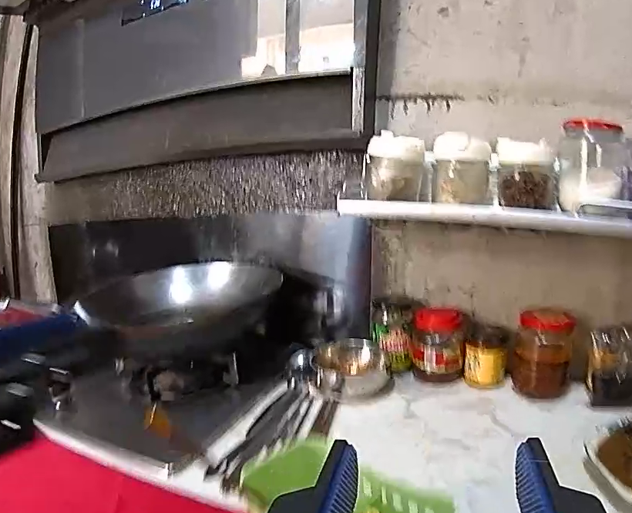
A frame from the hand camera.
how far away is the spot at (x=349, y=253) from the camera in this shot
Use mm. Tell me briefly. The distance from the camera to the spot at (x=349, y=253) is 823 millimeters.
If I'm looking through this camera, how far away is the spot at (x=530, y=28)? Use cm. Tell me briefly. The range from the camera to the spot at (x=530, y=28) is 63.2 centimeters.
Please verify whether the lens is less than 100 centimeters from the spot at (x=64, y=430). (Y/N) Y
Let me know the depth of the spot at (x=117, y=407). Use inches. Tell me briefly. In camera coordinates, the spot at (x=117, y=407) has a depth of 26.8 inches.
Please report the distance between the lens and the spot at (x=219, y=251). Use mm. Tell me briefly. The z-distance from the camera to the spot at (x=219, y=251) is 941 millimeters.
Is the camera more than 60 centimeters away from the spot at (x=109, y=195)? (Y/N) Y
